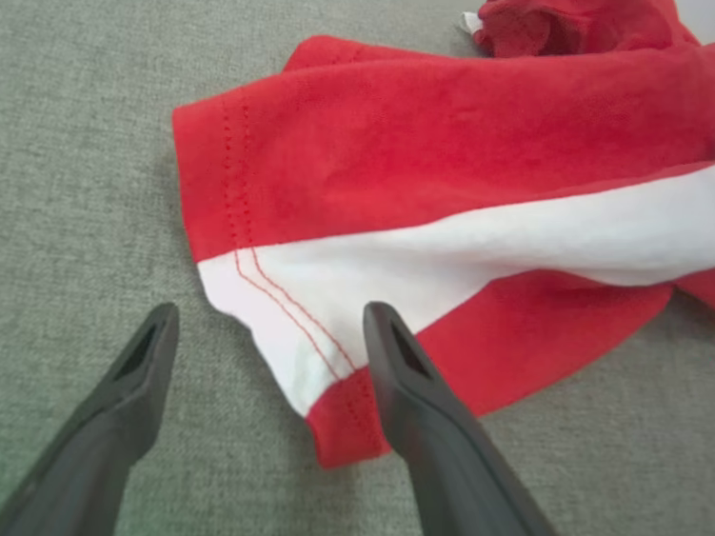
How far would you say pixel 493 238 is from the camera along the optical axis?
0.399 feet

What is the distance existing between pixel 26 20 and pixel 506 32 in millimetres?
179

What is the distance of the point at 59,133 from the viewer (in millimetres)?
105

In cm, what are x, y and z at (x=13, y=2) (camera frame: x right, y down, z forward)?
(-10.5, -8.3, 12.3)

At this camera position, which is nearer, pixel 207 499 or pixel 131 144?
pixel 207 499

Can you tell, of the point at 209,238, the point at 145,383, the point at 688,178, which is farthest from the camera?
the point at 688,178

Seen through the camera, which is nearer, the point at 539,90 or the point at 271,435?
the point at 271,435

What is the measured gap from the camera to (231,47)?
0.153 m

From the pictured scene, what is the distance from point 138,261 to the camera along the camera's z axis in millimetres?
98

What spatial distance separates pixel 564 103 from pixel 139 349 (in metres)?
0.134

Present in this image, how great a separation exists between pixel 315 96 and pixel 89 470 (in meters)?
0.091

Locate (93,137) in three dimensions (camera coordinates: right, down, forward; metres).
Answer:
(-0.067, -0.034, 0.109)

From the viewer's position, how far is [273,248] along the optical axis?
4.36 inches

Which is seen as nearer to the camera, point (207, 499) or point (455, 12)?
point (207, 499)

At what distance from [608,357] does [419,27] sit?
0.164 meters

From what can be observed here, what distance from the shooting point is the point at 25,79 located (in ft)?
0.357

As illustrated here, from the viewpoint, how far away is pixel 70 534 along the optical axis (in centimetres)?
5.3

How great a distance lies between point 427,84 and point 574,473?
4.08 inches

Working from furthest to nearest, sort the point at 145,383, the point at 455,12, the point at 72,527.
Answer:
the point at 455,12 → the point at 145,383 → the point at 72,527

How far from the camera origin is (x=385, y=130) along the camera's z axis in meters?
0.122

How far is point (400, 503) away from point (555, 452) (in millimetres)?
46

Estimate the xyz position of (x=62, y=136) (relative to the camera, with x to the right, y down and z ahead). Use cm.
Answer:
(-7.4, -3.3, 10.5)

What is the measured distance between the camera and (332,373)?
0.099 m
